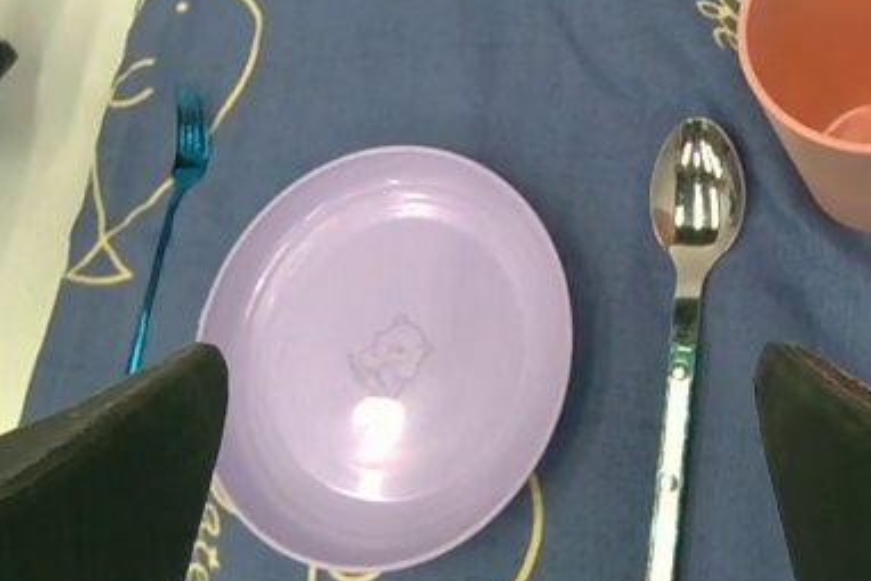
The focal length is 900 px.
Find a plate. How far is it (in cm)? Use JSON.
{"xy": [386, 354], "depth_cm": 43.7}
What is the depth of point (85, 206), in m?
0.542
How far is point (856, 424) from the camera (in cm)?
11.0
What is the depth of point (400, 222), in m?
0.454
